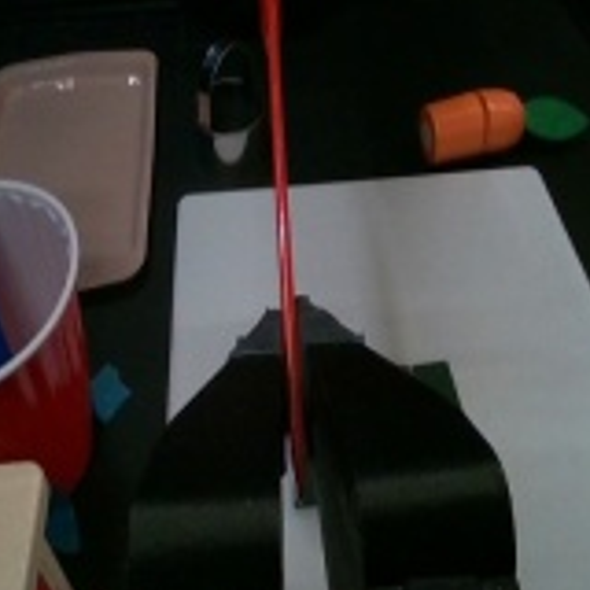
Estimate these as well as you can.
Looking at the surface at (112, 374) and the surface at (71, 414), the one further back is the surface at (112, 374).
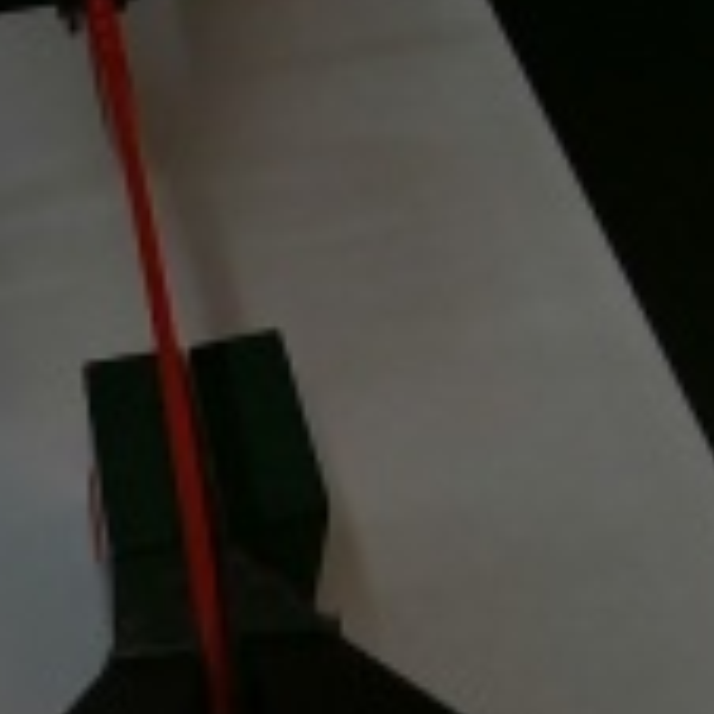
Looking at the surface at (41, 496) and the surface at (653, 192), the one further back is the surface at (653, 192).
